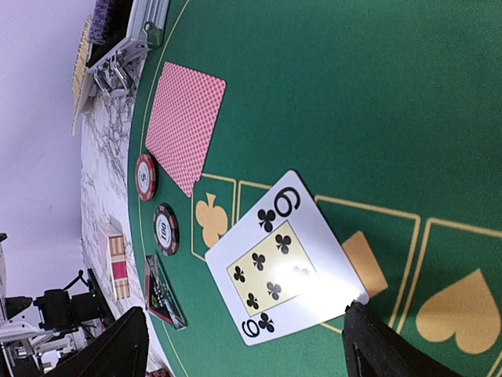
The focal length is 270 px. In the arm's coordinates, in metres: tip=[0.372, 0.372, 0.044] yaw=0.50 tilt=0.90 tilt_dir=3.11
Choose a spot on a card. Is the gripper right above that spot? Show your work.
Card: pixel (285, 275)
Where the gripper would land: (296, 298)
Offset right in the image ≈ -0.007 m
Offset up in the image ≈ 0.011 m
Image right, in the arm's axes = (cos(yaw), sin(yaw)) = (cos(0.50), sin(0.50)) = (0.878, 0.479)
Image up, in the arm's axes = (-sin(yaw), cos(yaw)) = (-0.479, 0.878)
Move = offset right · image right + offset up · image up = -0.007 · (0.878, 0.479) + 0.011 · (-0.479, 0.878) = (-0.011, 0.006) m
Goal = tip + move = (0.372, 0.372) + (-0.011, 0.006) = (0.361, 0.378) m
Distance to move = √((-0.011)² + 0.006²) = 0.013 m
Lined up (within 0.02 m)? 0.013 < 0.02, so yes
